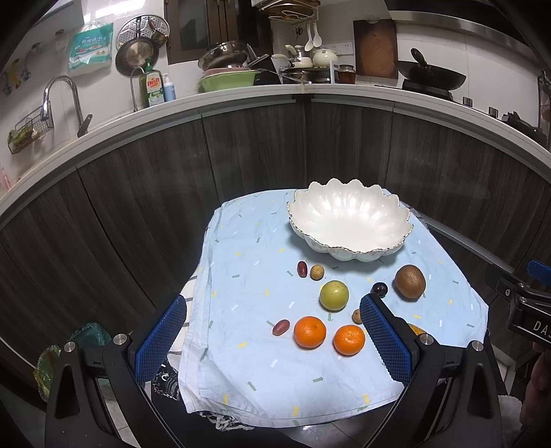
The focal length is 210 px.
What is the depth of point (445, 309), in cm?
27.0
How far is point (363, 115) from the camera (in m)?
0.580
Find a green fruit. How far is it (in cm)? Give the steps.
Location: (333, 294)
Opposite edges: (327, 309), (341, 281)
Size in the image = √((341 − 327)² + (309 − 281)²) = 31 px
Real size ≈ 4.8 cm
Depth = focal length × real size ÷ size in the image = 210 × 4.8 ÷ 31 = 32.5 cm
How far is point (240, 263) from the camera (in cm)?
42.0
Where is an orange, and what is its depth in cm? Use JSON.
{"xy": [349, 339], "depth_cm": 24.5}
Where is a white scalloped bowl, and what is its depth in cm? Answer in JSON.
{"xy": [347, 221], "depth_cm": 50.2}
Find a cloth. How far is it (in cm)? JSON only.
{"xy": [238, 370], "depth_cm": 25.0}
